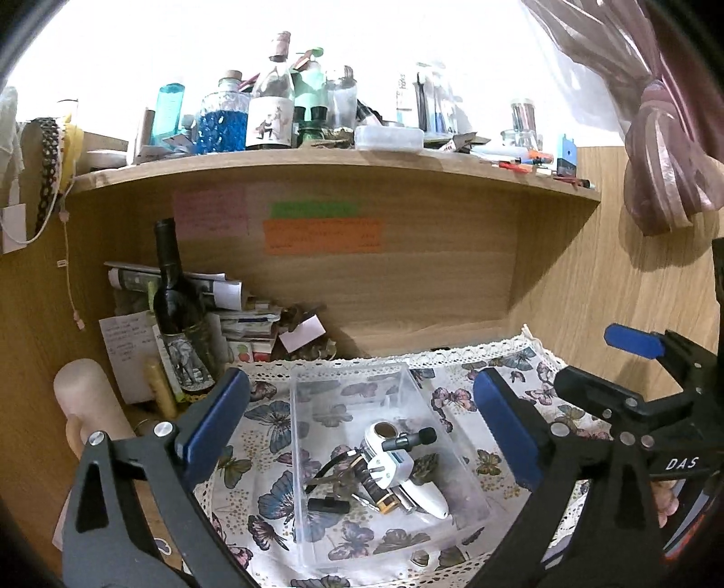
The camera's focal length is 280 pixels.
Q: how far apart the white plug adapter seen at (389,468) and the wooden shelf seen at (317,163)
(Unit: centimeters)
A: Close to 30.6 centimeters.
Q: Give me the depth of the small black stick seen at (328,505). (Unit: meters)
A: Roughly 0.229 meters.
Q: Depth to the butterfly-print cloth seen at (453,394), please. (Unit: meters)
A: It's about 0.422 meters away.
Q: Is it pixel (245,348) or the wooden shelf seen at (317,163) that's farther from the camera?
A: Pixel (245,348) is further.
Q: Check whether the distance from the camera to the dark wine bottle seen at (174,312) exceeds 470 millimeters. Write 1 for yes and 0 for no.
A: 0
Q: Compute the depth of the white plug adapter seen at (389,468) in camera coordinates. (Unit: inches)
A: The white plug adapter seen at (389,468) sits about 9.4 inches away.
